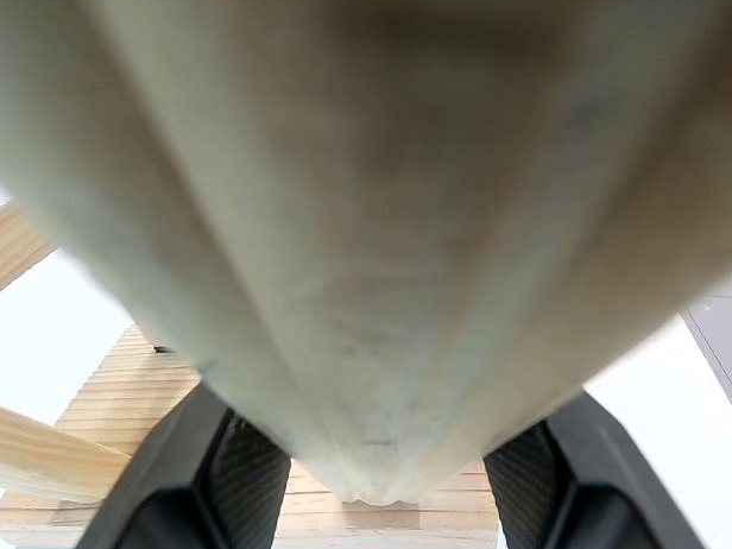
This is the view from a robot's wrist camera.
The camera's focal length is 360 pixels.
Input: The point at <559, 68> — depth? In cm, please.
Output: 5.1 centimeters
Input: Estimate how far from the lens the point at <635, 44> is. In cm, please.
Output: 5.0 centimeters
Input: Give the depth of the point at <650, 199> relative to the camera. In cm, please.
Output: 5.1 centimeters
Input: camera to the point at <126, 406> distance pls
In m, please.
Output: 0.189 meters
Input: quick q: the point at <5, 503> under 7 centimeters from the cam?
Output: no
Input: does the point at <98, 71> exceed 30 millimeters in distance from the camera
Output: yes
